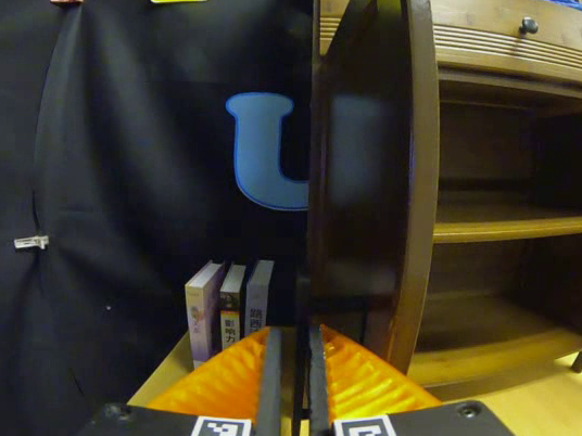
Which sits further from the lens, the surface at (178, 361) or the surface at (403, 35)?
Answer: surface at (178, 361)
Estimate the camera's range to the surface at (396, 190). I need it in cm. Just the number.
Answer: 12
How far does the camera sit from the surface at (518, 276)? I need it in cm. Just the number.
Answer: 79
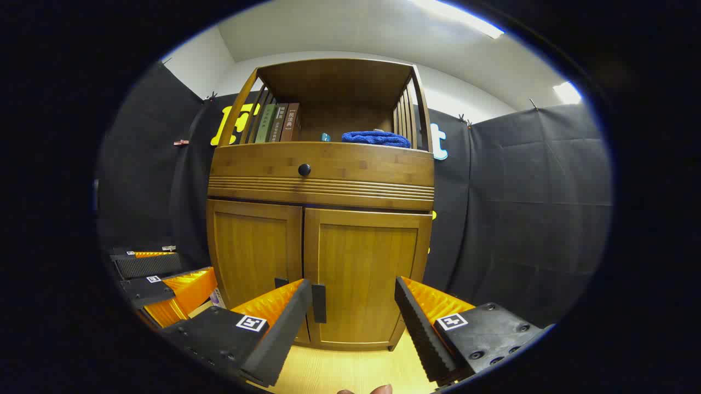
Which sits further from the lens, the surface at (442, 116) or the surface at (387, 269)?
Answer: surface at (442, 116)
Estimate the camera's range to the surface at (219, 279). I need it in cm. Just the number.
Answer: 34
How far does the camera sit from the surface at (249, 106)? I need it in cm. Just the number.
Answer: 74
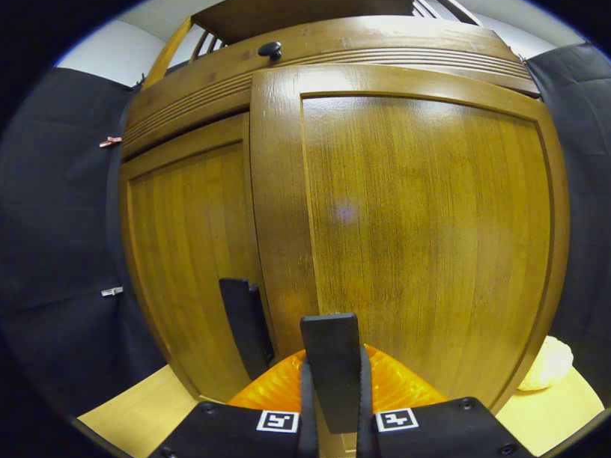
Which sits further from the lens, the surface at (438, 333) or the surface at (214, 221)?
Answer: surface at (214, 221)
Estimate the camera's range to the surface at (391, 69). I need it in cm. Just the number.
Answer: 14
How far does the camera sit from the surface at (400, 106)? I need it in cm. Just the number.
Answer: 15
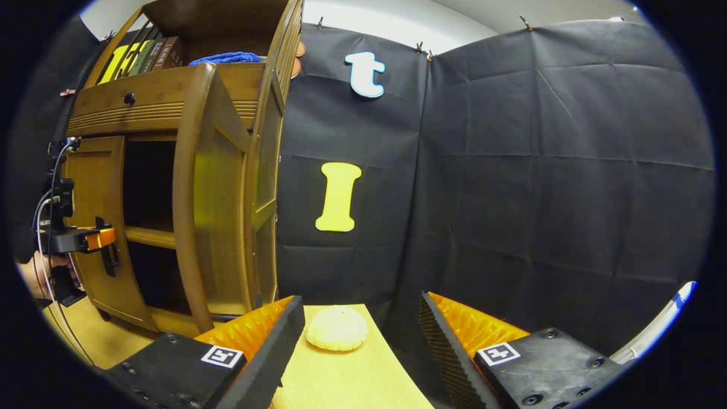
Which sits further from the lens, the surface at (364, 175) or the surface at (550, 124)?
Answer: surface at (364, 175)
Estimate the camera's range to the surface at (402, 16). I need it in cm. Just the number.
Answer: 106
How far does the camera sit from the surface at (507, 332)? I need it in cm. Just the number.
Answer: 8
